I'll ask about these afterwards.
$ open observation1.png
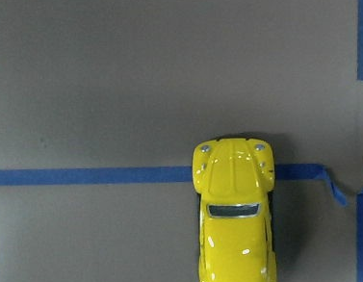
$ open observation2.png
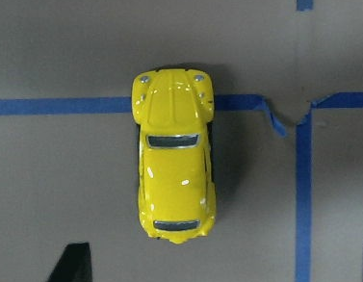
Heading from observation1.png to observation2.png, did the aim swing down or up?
down
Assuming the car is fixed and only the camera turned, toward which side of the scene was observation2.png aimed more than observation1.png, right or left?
right
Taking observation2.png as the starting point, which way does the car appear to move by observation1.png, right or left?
right
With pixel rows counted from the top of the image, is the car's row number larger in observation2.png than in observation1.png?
no
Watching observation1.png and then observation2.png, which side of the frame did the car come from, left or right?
right
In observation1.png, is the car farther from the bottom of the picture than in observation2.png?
no
